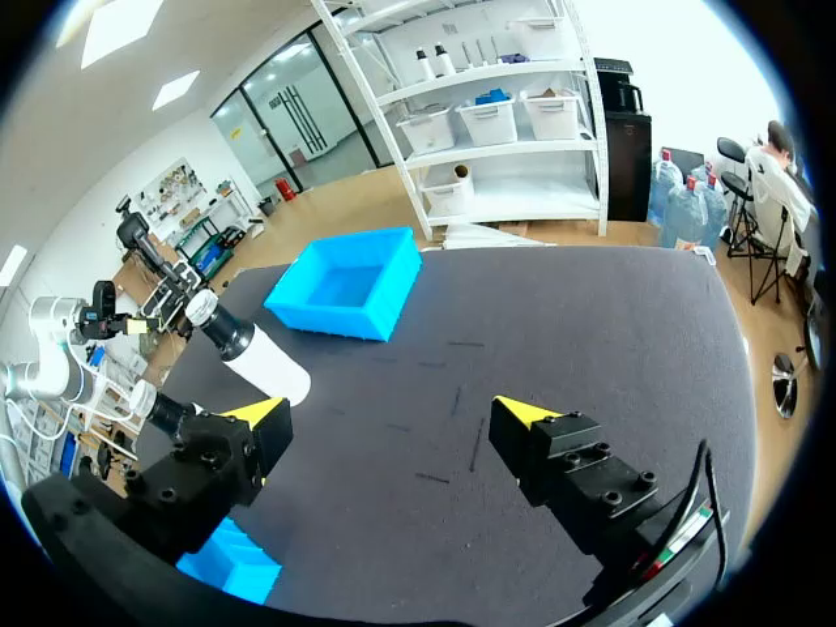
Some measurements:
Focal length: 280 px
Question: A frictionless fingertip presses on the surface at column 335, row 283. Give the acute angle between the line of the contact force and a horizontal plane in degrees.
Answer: 88 degrees

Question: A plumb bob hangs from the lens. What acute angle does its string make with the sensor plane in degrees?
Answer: 46 degrees

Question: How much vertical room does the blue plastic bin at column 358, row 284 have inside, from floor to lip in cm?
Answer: 6.7 cm

